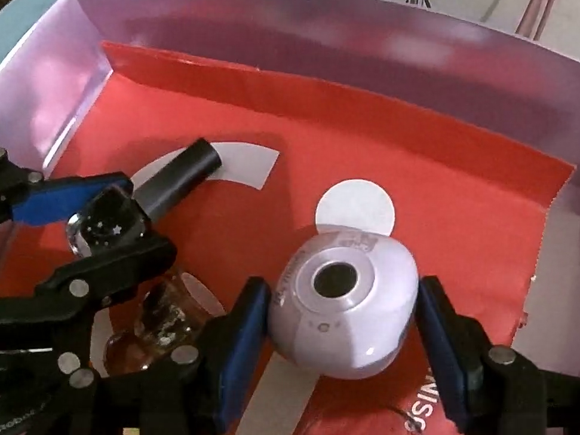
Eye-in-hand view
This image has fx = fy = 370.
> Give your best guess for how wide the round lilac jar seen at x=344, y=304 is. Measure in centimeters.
4.4 cm.
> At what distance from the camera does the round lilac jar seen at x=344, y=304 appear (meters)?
0.103 m.
